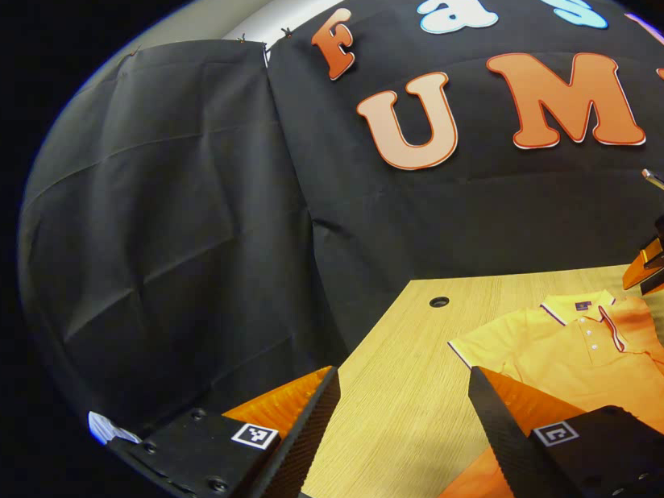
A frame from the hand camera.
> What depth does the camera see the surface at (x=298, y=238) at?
84.8 centimeters
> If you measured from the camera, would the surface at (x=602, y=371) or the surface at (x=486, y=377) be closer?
the surface at (x=486, y=377)
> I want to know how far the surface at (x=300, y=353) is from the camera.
81.1 centimeters
